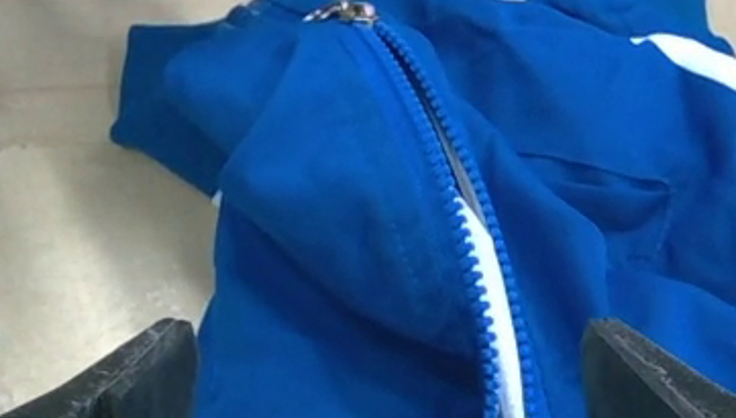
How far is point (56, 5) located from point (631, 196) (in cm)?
23.0

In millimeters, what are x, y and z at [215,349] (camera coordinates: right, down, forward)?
(-44, 40, 254)

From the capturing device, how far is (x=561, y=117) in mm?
269

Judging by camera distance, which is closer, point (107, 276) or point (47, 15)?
point (107, 276)

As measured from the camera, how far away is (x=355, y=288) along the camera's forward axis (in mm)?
223

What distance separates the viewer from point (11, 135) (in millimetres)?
319

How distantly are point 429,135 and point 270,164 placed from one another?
0.135 ft

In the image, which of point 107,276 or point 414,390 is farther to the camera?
point 107,276

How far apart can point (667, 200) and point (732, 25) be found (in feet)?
0.604

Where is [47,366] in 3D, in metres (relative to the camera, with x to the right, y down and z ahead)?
(-0.101, 0.050, 0.282)

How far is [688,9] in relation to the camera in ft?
1.180

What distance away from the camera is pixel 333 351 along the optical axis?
24.2cm

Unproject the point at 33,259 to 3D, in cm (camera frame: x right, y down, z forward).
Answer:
(-11.1, 1.7, 29.8)

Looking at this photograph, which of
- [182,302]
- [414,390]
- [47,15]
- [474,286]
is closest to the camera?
[474,286]

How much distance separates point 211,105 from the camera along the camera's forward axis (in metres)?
0.245

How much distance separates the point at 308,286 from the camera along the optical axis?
247mm

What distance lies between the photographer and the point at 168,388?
5.10 inches

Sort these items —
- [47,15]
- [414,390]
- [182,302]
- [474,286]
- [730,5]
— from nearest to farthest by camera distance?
[474,286] → [414,390] → [182,302] → [47,15] → [730,5]

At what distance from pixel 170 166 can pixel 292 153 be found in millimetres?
103

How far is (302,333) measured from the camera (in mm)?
246

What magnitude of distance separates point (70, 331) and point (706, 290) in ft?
0.643

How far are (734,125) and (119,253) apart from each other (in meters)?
0.201
